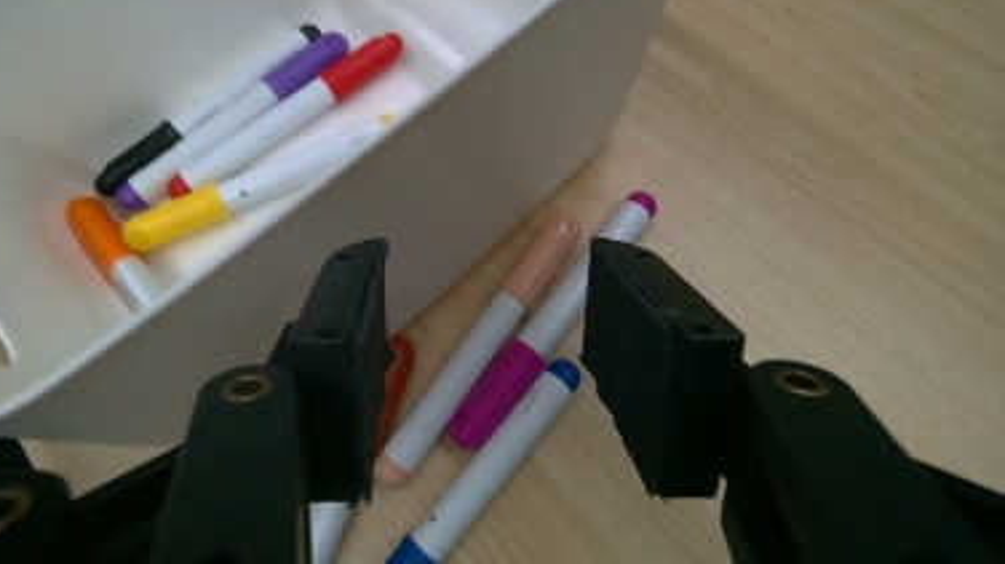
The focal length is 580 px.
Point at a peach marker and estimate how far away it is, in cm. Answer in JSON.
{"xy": [479, 354], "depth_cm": 23.3}
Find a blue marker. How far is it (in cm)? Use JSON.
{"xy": [501, 458], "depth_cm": 21.8}
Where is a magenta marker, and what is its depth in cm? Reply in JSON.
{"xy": [533, 364], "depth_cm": 22.9}
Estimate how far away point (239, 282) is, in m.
0.120
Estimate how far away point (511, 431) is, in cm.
22.1
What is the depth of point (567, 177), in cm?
27.4
